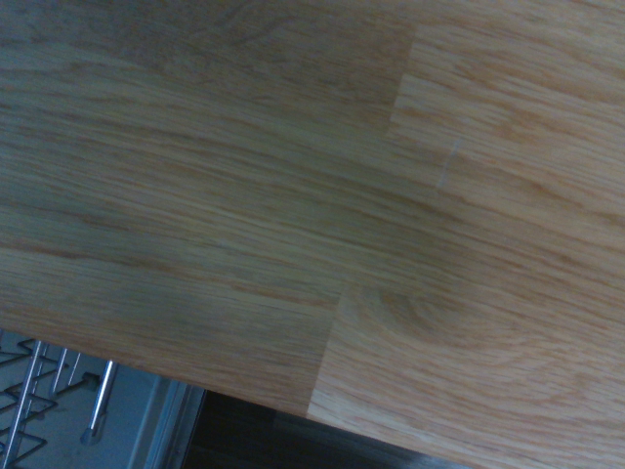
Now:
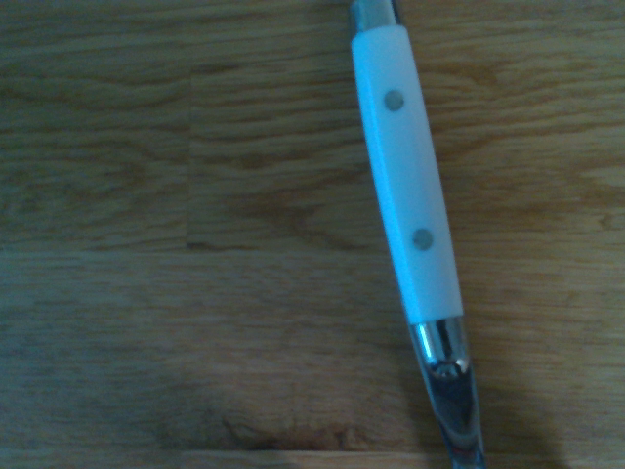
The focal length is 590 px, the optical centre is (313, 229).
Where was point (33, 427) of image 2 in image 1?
out of view
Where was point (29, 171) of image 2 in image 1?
out of view
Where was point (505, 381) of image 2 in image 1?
out of view
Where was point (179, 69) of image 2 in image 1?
out of view
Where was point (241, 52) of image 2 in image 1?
out of view
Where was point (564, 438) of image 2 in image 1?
out of view
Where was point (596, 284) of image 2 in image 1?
out of view
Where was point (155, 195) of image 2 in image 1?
out of view
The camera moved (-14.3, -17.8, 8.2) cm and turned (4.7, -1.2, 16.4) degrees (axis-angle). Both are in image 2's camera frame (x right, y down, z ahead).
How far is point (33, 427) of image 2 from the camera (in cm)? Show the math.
Same point in image 1: out of view, so can't triangulate
Depth ≈ 15.7 cm
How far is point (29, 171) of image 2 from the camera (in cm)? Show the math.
Same point in image 1: out of view, so can't triangulate
Depth ≈ 16.6 cm
